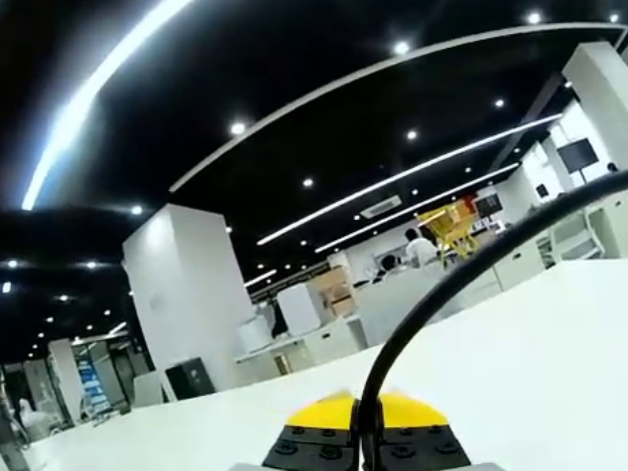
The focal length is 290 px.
Of the spot at (224, 249) and the spot at (317, 415), the camera is farther from the spot at (224, 249).
The estimated depth of the spot at (511, 37) from the camera is 2.11 metres.
Between the spot at (262, 113) and the spot at (524, 269), the one lying at greater depth is the spot at (262, 113).
Straight-line distance, the spot at (524, 269) to the spot at (224, 249): 3.21 metres.
The camera sees the spot at (391, 231) at a depth of 4.95 metres.
The camera's distance to the spot at (313, 209) comes out to 5.25 metres.
